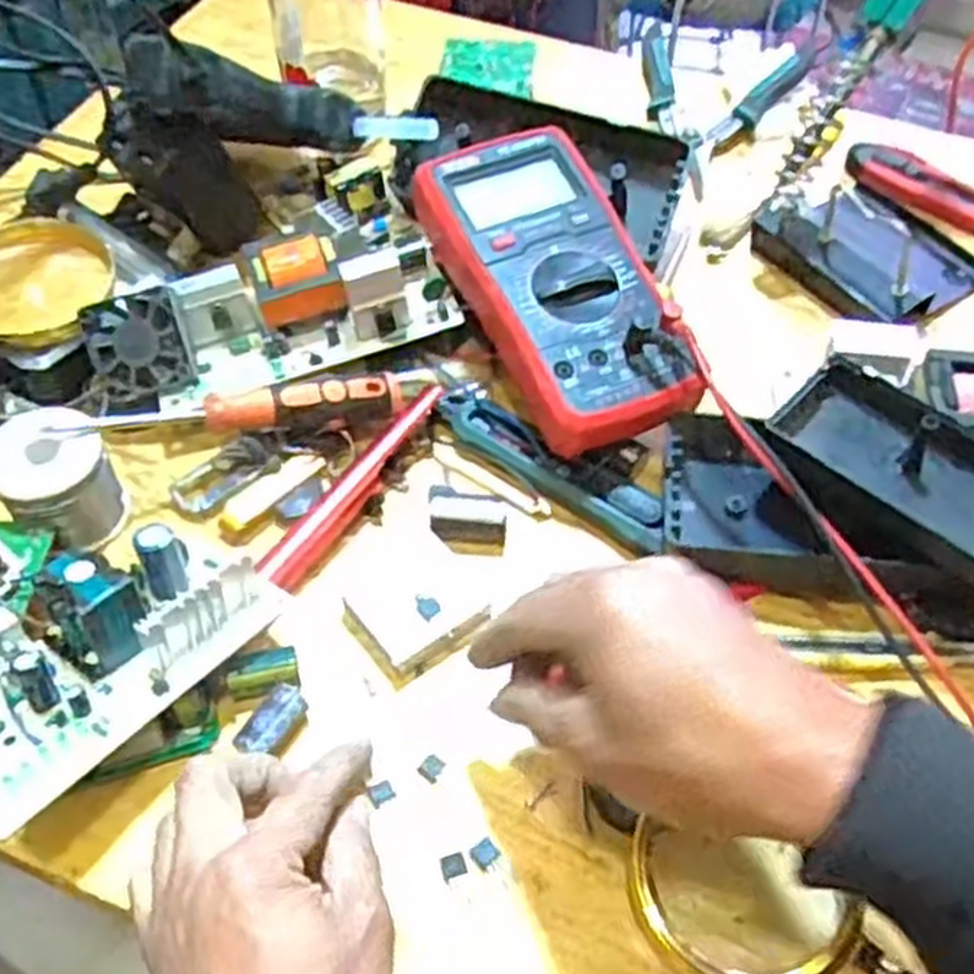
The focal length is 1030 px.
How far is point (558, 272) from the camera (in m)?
0.514
